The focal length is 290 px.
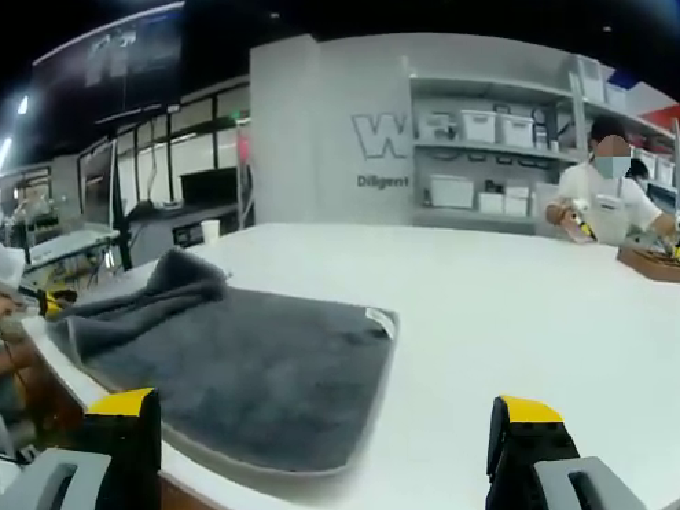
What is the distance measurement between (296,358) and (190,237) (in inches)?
100.42

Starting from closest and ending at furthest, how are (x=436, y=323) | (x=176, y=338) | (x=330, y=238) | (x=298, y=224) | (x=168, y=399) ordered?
(x=168, y=399), (x=176, y=338), (x=436, y=323), (x=330, y=238), (x=298, y=224)

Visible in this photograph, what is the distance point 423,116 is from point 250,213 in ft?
7.41

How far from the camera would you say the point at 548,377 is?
26.5cm

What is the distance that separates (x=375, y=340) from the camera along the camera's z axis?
37.2 cm

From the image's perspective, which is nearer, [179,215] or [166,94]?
[166,94]

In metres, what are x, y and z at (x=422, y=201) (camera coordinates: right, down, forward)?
(0.777, -0.502, 2.624)

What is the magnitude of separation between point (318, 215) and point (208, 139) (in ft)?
7.33

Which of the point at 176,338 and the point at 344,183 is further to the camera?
the point at 344,183

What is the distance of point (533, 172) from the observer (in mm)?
2375

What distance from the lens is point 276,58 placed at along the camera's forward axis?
9.341 ft

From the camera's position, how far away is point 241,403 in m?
0.25

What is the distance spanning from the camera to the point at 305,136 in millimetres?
3035

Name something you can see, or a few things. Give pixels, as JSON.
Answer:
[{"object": "person", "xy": [610, 191]}, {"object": "wooden block", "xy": [655, 263]}]

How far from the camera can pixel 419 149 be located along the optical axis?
8.763ft

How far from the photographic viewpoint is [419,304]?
491 millimetres

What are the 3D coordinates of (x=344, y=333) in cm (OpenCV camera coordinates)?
(0.7, 10.8, 39.2)

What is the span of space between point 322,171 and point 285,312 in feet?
9.21
